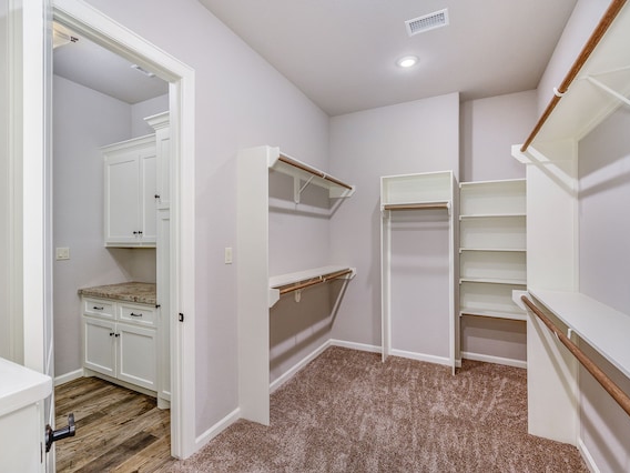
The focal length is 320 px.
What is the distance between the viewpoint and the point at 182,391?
6.28 ft

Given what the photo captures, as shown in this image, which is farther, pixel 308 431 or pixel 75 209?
pixel 75 209

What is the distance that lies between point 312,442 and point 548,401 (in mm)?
1535

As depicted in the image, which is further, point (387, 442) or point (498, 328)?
point (498, 328)

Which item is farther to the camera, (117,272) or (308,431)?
(117,272)

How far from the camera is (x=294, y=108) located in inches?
127

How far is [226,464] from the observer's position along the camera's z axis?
187 centimetres

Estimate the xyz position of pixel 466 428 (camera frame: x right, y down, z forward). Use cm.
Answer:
(104, 131, 226)

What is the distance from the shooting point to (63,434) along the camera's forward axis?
0.72 meters

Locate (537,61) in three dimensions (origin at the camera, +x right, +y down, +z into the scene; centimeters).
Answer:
(186, -147, 278)

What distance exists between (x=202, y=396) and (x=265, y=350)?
1.59 ft

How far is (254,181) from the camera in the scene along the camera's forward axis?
2317mm

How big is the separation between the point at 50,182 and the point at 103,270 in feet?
9.49

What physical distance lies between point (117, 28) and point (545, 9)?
256 centimetres

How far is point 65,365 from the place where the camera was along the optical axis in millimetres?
2956

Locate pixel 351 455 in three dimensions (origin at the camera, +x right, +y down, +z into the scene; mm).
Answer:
(215, 1326, 1971)

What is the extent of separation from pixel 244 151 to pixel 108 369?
7.72ft

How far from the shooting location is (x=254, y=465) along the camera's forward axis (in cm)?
186

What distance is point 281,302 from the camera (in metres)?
2.96

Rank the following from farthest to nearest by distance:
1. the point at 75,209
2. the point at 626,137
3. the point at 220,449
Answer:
the point at 75,209 → the point at 220,449 → the point at 626,137

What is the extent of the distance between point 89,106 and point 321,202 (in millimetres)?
2588

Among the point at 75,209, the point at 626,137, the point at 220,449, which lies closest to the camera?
the point at 626,137

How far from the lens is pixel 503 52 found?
2653mm
